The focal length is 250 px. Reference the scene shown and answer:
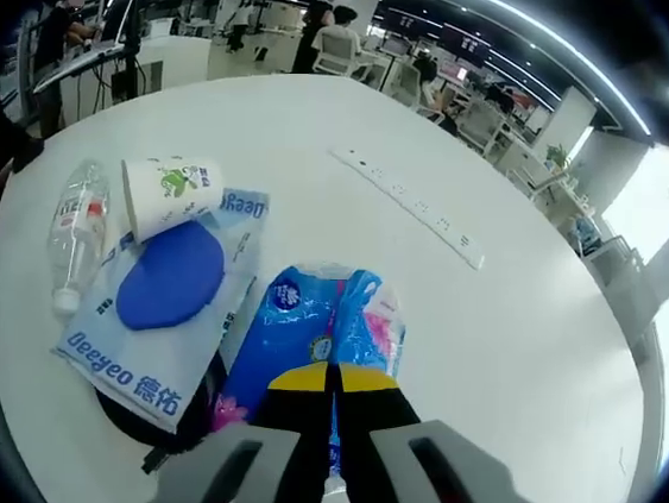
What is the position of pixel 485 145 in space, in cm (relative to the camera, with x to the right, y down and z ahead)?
(166.5, -117.5, 222.9)

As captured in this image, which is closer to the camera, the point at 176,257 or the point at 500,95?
the point at 176,257

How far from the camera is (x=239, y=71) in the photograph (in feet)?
9.708

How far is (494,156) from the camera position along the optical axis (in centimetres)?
221.4

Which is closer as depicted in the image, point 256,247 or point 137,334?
point 137,334

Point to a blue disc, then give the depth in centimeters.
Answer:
(170, 275), 15.4 centimeters

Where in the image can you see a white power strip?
[405, 202]

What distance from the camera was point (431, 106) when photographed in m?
1.866

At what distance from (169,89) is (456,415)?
0.788 metres

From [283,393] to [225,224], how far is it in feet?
0.558

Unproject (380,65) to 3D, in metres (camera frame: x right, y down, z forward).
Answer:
(0.618, -2.468, 2.627)

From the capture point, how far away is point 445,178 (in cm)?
45.2

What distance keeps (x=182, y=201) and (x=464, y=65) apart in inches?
128.92

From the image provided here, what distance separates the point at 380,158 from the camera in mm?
412

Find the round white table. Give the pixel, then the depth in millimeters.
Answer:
[518,333], 256 millimeters

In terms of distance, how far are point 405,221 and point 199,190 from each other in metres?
0.246

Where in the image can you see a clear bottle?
(71,231)

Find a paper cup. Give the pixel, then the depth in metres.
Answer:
(168, 195), 0.151 metres

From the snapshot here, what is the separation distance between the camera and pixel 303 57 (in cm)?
265.4

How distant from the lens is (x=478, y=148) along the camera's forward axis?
2309mm

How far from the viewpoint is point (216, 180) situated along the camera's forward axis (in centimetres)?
18.8

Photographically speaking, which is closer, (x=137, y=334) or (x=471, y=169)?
(x=137, y=334)
